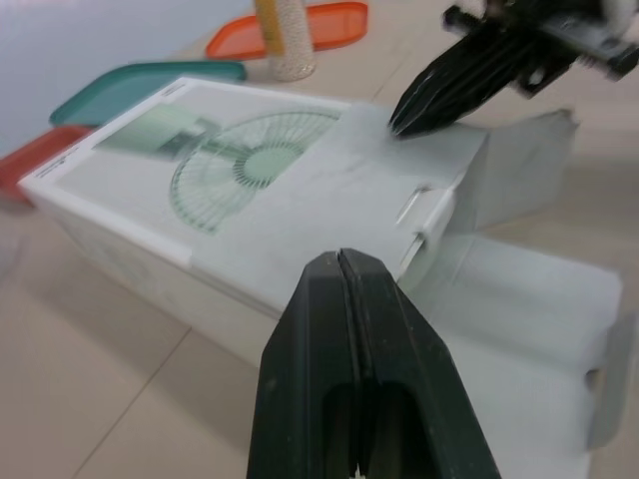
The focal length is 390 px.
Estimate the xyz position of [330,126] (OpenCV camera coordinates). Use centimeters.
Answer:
(0.7, -6.8, 23.6)

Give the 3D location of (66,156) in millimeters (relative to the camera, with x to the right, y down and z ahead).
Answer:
(-170, -55, 259)

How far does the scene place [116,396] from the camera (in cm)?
22.1

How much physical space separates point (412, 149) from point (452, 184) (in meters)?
0.033

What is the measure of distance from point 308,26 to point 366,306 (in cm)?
47.6

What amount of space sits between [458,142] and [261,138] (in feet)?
0.376

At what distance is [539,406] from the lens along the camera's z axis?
187 mm

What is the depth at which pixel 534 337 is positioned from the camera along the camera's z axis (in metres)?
0.210

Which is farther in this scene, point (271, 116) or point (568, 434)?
point (271, 116)

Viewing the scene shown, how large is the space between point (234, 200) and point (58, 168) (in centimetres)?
13.7

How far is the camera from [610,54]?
15.9 centimetres

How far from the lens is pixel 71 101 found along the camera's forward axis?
1.677 ft

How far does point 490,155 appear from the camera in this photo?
21.7 centimetres

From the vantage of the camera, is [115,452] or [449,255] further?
[449,255]

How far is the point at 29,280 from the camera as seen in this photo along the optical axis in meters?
0.301

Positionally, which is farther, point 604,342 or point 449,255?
point 449,255

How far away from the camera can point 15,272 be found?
310 millimetres

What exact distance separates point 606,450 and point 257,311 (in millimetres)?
165

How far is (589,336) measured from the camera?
206 millimetres

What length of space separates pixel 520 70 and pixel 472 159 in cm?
5.1

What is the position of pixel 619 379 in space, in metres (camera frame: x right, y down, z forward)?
(0.146, 0.069, 0.188)
